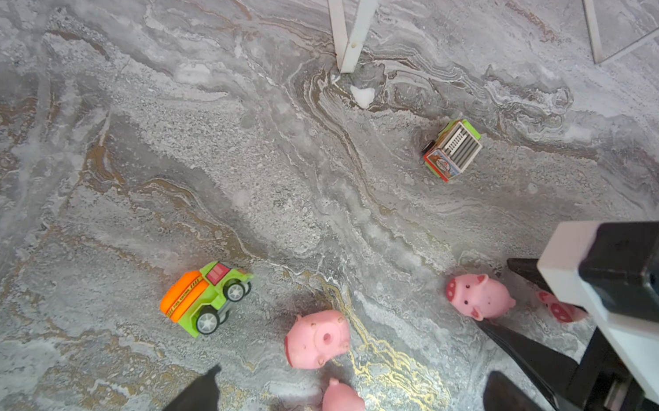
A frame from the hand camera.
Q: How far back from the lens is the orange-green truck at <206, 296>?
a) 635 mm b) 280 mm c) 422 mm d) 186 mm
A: d)
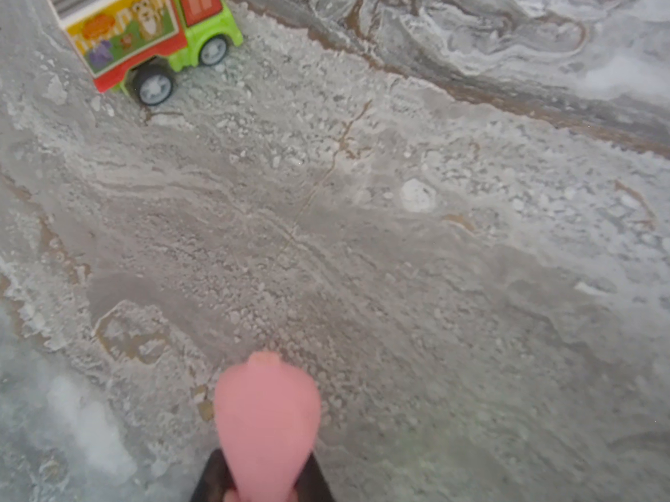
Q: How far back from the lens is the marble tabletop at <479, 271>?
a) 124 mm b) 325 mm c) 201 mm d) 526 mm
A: a)
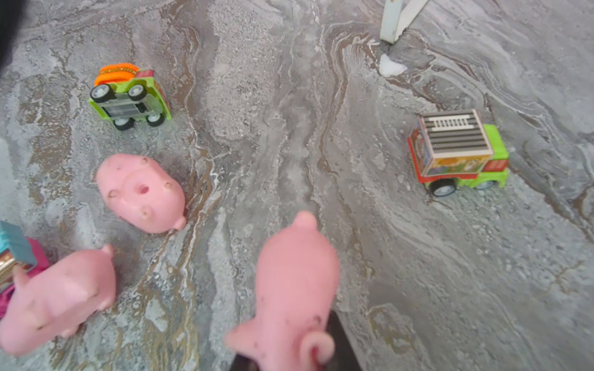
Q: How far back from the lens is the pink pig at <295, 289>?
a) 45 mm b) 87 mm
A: b)
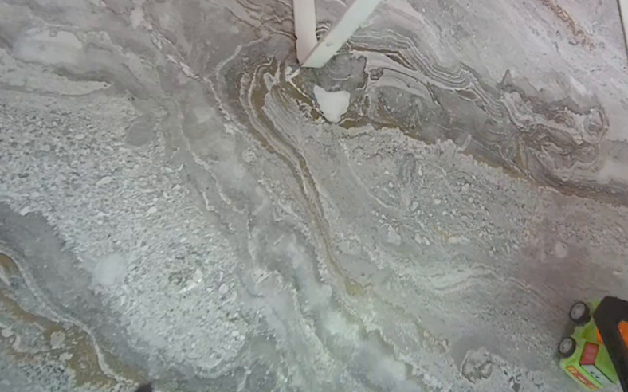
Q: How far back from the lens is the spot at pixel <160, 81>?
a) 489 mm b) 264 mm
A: b)
